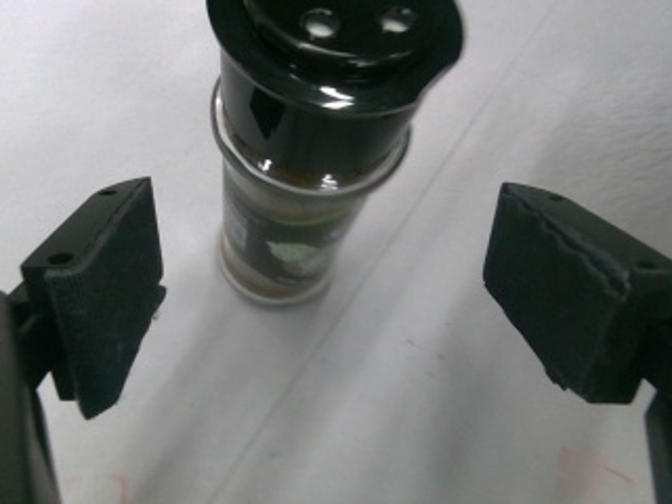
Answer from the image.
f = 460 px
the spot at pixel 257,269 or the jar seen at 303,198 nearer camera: jar seen at 303,198
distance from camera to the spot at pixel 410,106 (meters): 0.07
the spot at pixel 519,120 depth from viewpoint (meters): 0.22
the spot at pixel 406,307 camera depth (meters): 0.17
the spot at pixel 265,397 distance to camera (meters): 0.14
